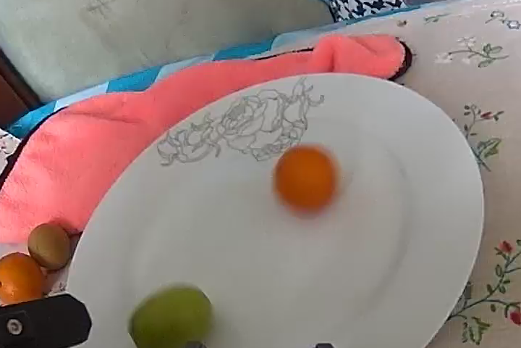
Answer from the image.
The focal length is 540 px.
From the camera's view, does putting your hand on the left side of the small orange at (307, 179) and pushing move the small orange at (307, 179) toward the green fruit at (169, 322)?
no
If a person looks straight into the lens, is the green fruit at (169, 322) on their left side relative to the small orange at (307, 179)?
no
